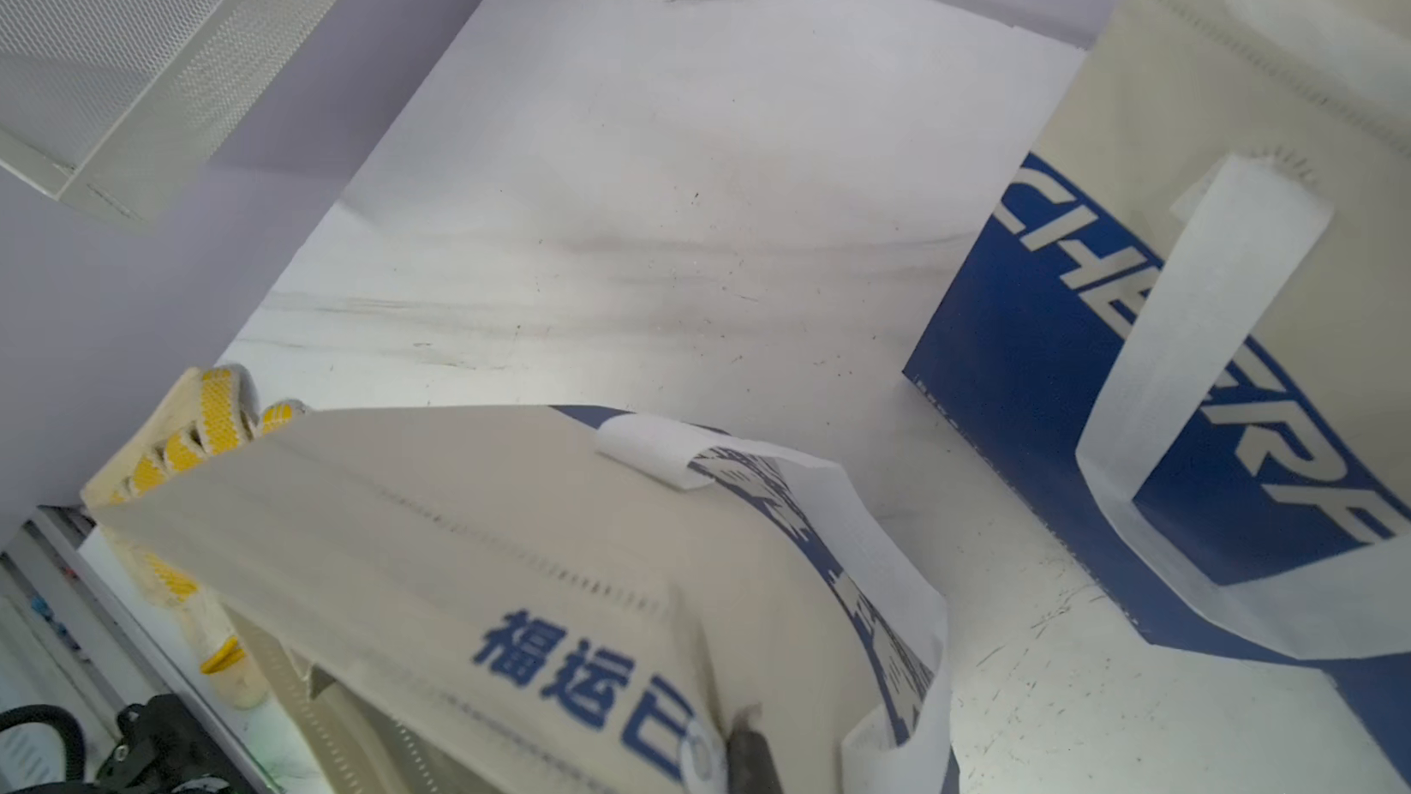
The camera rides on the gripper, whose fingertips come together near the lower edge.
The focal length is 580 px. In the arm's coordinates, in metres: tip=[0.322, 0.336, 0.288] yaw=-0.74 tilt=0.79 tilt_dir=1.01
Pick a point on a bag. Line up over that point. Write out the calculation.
Bag: at (556, 591)
Going straight down, the gripper lands at: (724, 767)
Error right in the picture ≈ -0.024 m
Error up in the picture ≈ 0.025 m
Picture right, in the arm's axes = (cos(yaw), sin(yaw)) = (cos(-0.74), sin(-0.74)) = (0.738, -0.674)
Picture up, in the arm's axes = (-sin(yaw), cos(yaw)) = (0.674, 0.738)
Move = error right * picture right + error up * picture up = -0.024 * (0.738, -0.674) + 0.025 * (0.674, 0.738) = (-0.001, 0.035) m
Goal = tip + move = (0.322, 0.336) + (-0.001, 0.035) = (0.321, 0.371) m
Length of the move = sqrt((-0.001)^2 + 0.035^2) = 0.035 m
Already lined up (within 0.02 m)? 0.035 >= 0.02, so no
